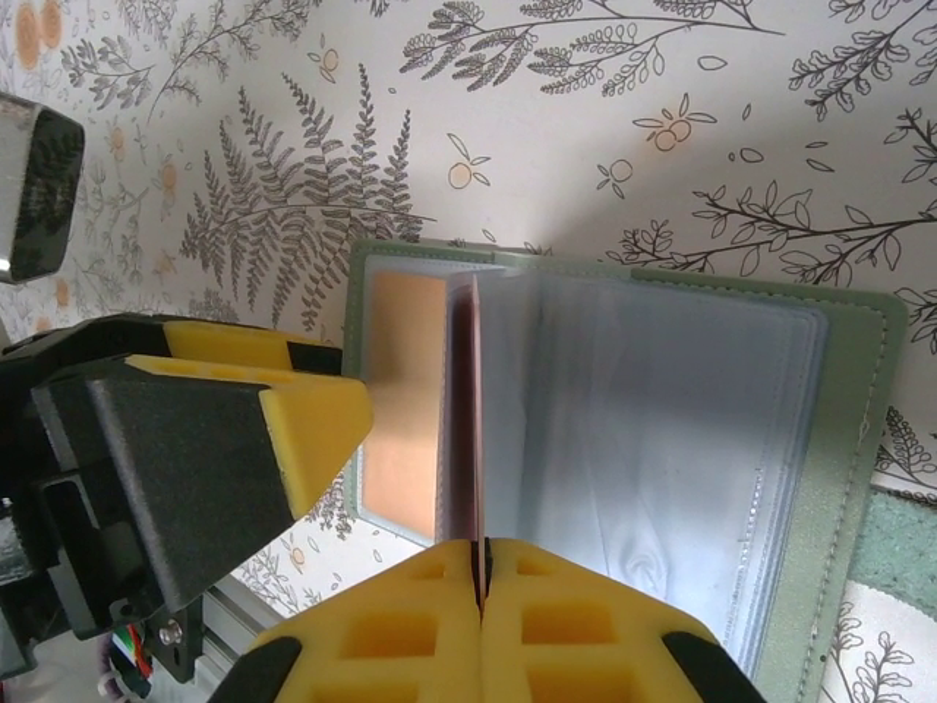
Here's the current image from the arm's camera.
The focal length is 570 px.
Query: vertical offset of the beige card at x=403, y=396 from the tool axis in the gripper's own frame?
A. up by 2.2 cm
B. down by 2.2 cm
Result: B
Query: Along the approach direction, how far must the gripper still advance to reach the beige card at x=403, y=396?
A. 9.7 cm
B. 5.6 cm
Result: A
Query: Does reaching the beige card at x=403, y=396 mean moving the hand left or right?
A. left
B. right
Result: A
